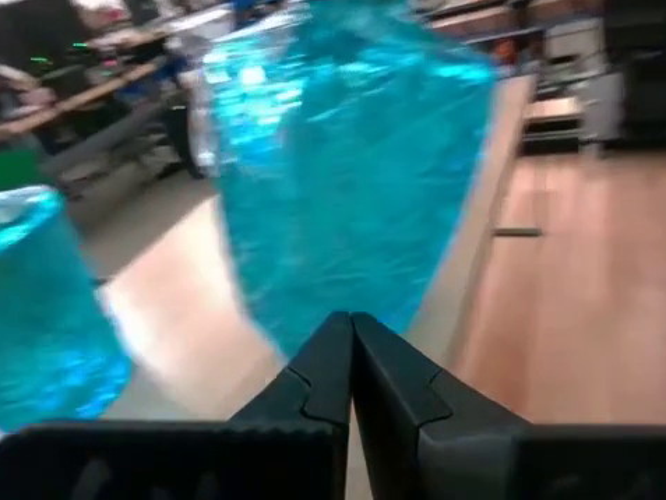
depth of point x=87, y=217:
3342 mm
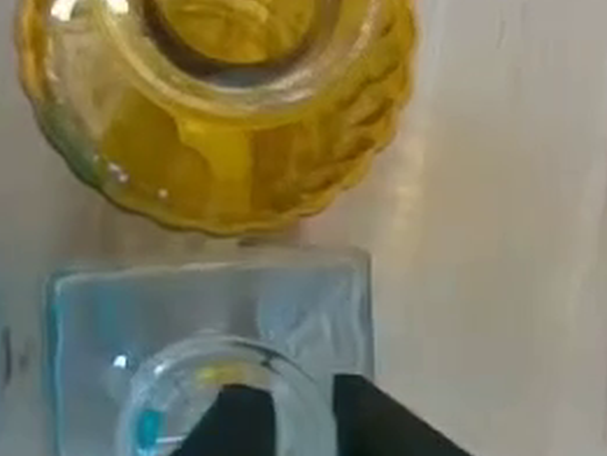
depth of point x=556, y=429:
202 mm
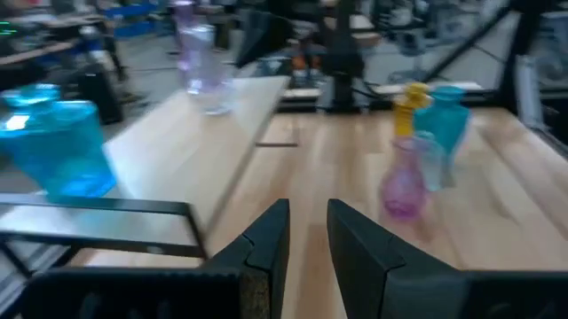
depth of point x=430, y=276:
46 mm
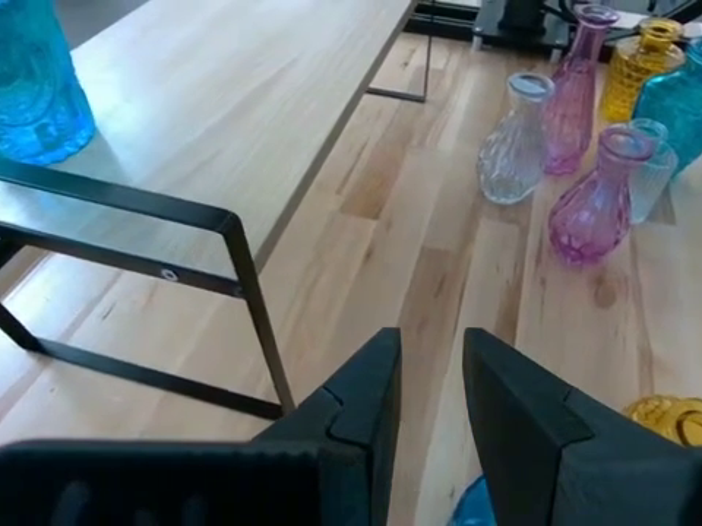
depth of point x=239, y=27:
354 mm
